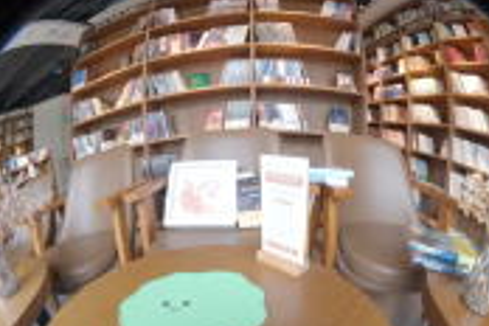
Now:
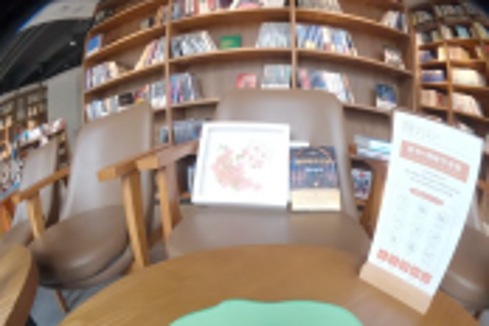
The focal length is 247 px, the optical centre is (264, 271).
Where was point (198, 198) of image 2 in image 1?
[168, 222]
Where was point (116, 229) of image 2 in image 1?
[107, 247]
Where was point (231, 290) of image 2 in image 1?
[178, 269]
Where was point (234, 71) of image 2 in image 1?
[203, 107]
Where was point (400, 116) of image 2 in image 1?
[264, 157]
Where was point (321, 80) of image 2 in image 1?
[278, 111]
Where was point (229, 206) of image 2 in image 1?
[191, 228]
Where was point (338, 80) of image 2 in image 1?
[293, 110]
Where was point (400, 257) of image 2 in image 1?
[278, 242]
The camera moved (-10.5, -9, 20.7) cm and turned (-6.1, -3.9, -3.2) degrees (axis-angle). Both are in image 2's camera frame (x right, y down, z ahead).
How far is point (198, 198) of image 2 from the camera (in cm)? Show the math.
In image 1: (168, 222)
Lens distortion: too large to triangulate
Estimated depth: about 74.8 cm
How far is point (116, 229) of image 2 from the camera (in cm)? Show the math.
In image 1: (107, 247)
Lens distortion: too large to triangulate
Estimated depth: about 66.2 cm
